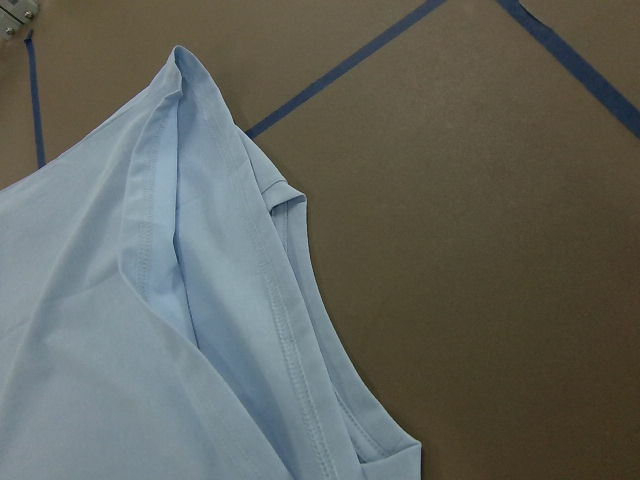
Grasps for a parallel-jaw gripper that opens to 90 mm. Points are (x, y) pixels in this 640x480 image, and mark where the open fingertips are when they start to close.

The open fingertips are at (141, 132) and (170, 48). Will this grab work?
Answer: No

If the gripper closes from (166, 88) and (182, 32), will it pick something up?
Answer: No

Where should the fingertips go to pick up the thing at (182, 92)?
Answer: [[171, 126], [193, 40]]

